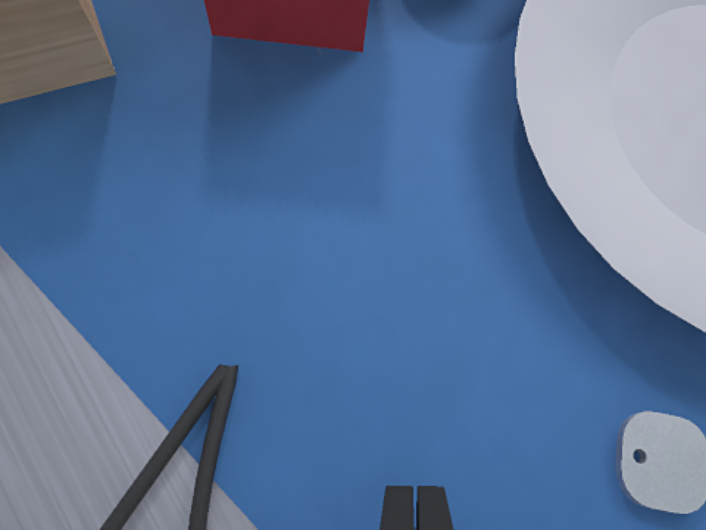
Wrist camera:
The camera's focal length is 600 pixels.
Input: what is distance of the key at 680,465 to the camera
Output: About 16.4 centimetres.
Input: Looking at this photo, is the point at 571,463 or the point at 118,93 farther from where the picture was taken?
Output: I think the point at 118,93.
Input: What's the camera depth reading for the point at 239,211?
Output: Roughly 18.4 centimetres from the viewpoint.
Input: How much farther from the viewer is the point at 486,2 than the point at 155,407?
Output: 5.1 centimetres more distance.
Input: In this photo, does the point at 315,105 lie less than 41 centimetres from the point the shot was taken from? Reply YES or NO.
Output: YES
